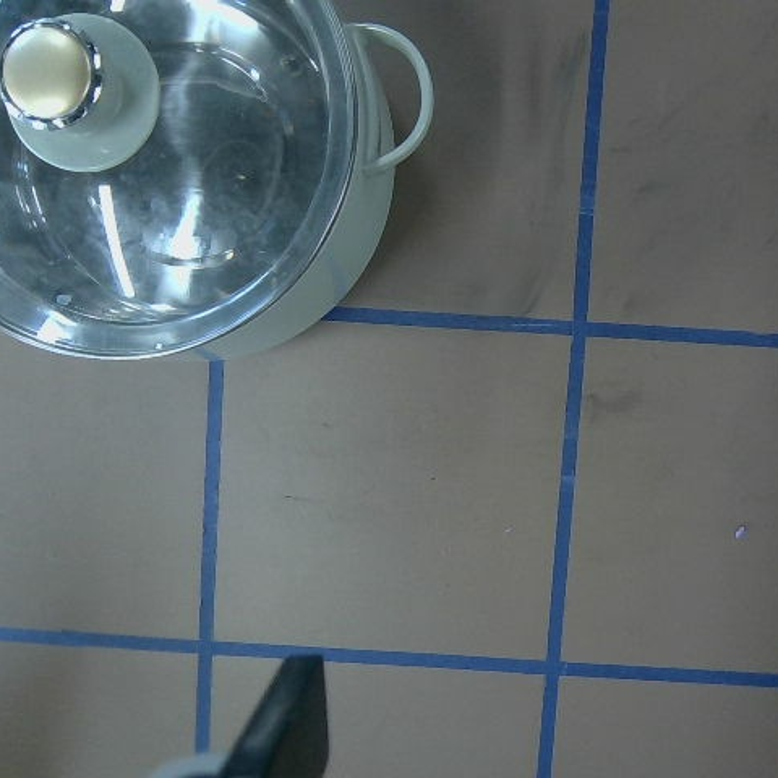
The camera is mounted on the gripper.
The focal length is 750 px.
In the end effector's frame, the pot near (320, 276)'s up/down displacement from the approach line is 96 mm up.
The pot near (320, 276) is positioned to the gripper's left.
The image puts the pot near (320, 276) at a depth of 406 mm.
